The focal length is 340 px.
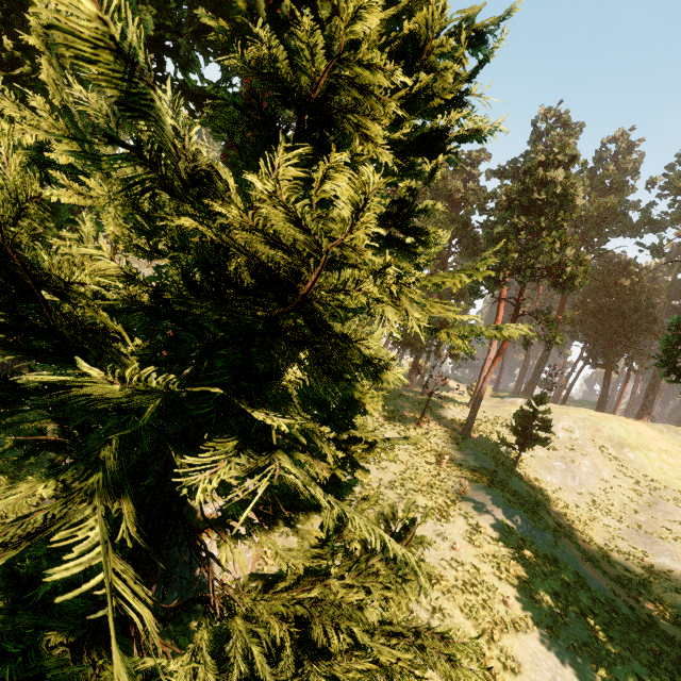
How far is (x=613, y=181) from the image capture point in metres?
49.1

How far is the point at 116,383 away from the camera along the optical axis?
125cm

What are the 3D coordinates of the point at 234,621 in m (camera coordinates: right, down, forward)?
(-1.42, 3.78, 4.57)

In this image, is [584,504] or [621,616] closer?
[621,616]

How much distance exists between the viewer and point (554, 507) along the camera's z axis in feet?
78.0

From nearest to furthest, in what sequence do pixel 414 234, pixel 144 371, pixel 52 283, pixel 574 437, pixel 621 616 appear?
1. pixel 144 371
2. pixel 52 283
3. pixel 414 234
4. pixel 621 616
5. pixel 574 437

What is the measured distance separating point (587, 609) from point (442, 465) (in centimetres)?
827

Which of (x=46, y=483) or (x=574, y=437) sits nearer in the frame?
(x=46, y=483)

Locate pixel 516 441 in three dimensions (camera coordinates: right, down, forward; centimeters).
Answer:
(1235, 705, 2388)

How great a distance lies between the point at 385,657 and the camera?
4.36 meters

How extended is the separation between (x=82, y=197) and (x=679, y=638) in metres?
26.1

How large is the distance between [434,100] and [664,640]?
2280 centimetres

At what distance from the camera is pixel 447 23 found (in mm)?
4227

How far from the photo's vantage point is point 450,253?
51.7 meters

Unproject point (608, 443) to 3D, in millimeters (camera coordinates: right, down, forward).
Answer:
(24229, 9297, 30828)

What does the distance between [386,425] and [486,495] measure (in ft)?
26.9

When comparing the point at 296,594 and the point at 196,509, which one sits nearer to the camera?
the point at 296,594

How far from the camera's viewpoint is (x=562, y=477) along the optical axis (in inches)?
1077

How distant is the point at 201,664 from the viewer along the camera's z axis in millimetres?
1646

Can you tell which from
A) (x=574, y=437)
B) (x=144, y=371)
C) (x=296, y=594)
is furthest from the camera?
(x=574, y=437)

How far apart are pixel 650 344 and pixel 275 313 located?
86679mm

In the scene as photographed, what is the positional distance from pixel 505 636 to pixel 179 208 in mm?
15774

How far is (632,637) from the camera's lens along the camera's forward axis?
13250mm
